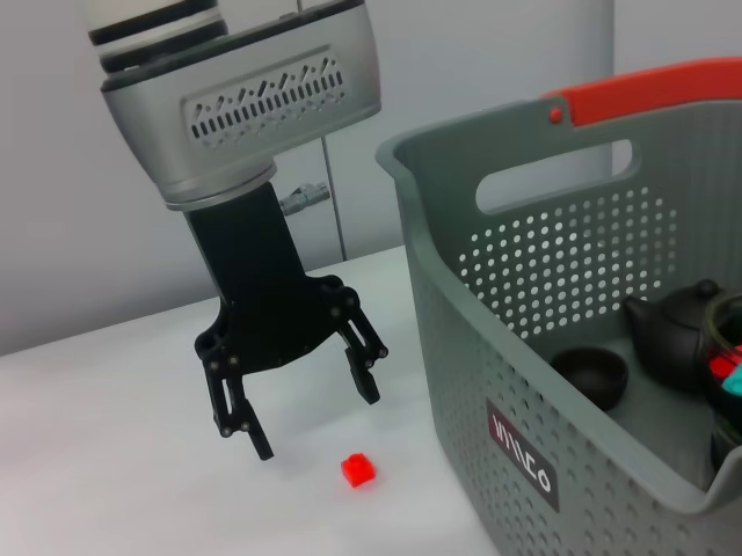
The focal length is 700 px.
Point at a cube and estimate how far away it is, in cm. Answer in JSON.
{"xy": [358, 470], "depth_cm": 42.7}
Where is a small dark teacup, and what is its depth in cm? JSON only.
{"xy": [588, 372], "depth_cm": 46.4}
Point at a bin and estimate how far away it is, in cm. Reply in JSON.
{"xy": [546, 346], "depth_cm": 49.2}
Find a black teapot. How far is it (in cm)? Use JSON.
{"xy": [684, 319], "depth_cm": 44.6}
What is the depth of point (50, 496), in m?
0.46
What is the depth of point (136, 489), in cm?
45.4
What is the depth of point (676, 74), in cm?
43.8
